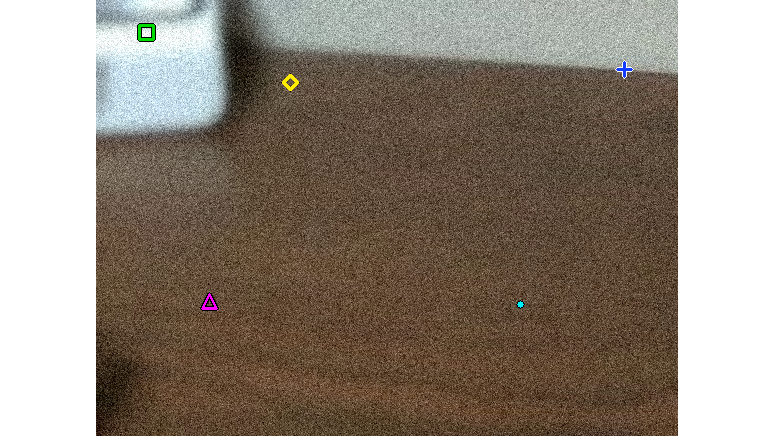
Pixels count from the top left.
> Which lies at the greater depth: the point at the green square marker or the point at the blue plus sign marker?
point at the blue plus sign marker
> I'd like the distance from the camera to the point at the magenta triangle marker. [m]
0.383
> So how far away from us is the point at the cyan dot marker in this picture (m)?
0.378
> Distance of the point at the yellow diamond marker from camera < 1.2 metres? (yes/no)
Yes.
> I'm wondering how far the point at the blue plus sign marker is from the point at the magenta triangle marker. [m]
0.359
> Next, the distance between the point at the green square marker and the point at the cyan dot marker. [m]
0.265
